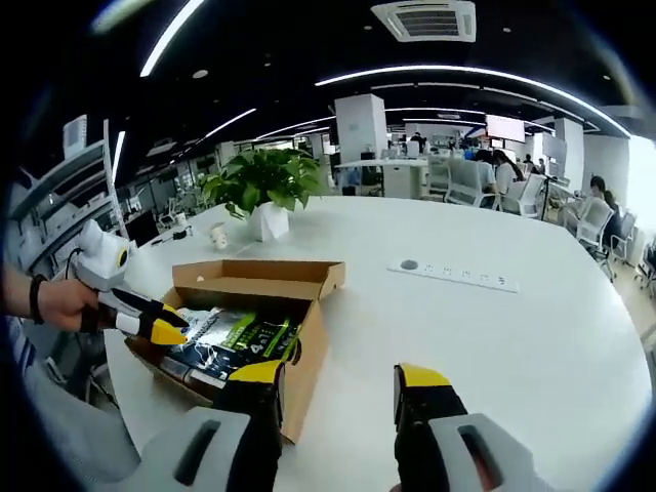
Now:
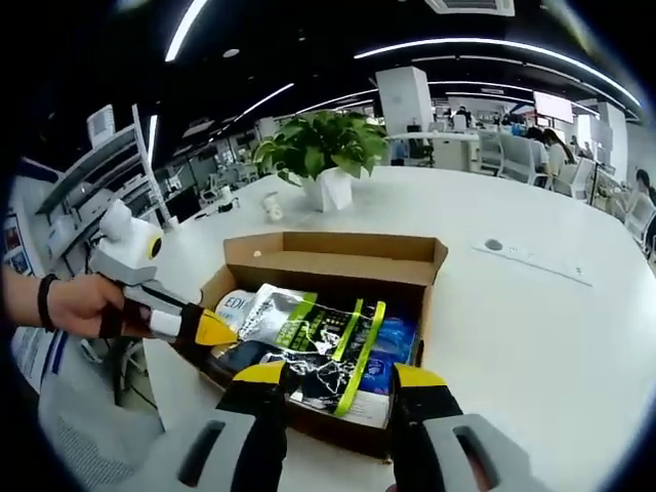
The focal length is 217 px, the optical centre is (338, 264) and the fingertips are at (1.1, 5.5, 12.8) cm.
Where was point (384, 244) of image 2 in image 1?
[297, 269]
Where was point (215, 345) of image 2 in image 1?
[167, 345]
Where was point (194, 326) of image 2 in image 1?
[149, 327]
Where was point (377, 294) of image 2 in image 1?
[288, 309]
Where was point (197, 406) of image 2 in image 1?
[153, 404]
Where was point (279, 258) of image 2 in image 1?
[217, 282]
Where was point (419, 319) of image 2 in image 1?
[301, 326]
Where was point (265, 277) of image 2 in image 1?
[206, 297]
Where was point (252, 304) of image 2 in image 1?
[195, 319]
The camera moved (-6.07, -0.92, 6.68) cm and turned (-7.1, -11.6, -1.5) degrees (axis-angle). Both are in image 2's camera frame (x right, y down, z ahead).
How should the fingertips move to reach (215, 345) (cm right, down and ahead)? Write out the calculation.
In image 1: (167, 345)
Lens distortion: too large to triangulate
Depth ≈ 18.9 cm
Right of the camera ≈ -12.8 cm
Down from the camera ≈ 8.5 cm
Offset = (right, down, depth) − fingertips = (-12.8, 8.5, 18.9) − (1.1, 5.5, 12.8) = (-13.9, 3.0, 6.1) cm
Between the fingers? no
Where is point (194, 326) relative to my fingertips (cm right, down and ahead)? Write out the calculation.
In image 1: (149, 327)
Lens distortion: too large to triangulate
Depth ≈ 17.0 cm
Right of the camera ≈ -14.0 cm
Down from the camera ≈ 6.0 cm
Offset = (right, down, depth) − fingertips = (-14.0, 6.0, 17.0) − (1.1, 5.5, 12.8) = (-15.1, 0.5, 4.2) cm
Between the fingers? no
